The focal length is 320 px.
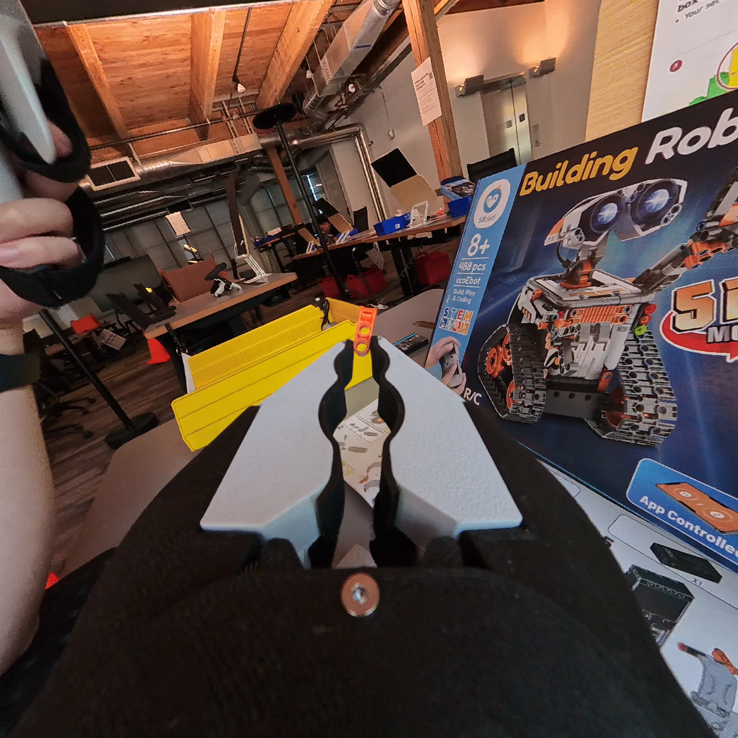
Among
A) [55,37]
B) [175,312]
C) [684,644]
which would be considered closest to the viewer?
[684,644]

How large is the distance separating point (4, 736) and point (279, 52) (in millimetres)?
6736

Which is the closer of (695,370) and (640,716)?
(640,716)

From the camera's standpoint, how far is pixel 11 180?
173mm

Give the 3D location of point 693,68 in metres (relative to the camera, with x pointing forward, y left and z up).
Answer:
(0.231, -0.228, 0.212)

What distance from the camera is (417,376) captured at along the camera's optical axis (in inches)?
4.22

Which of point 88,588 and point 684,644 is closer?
point 684,644

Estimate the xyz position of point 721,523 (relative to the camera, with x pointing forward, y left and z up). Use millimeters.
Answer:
(147, -158, -70)

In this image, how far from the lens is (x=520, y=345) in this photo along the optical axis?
0.258 meters

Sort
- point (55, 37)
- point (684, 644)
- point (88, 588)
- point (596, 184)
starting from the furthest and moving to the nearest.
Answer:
point (55, 37) → point (88, 588) → point (596, 184) → point (684, 644)

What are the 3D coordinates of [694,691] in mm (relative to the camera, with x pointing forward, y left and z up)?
(138, -137, -136)

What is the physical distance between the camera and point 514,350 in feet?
0.859

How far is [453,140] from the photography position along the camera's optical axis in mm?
3143

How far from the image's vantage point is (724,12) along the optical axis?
0.215m

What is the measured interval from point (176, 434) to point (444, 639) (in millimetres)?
618

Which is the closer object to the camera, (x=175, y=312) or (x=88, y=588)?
(x=88, y=588)

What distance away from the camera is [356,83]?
15.948ft

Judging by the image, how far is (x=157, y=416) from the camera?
2781mm

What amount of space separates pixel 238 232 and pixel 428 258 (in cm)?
212.5

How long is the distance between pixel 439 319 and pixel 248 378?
0.251 metres

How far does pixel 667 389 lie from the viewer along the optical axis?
171 mm

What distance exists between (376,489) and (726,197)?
276 mm

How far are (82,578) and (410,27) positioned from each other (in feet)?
13.577
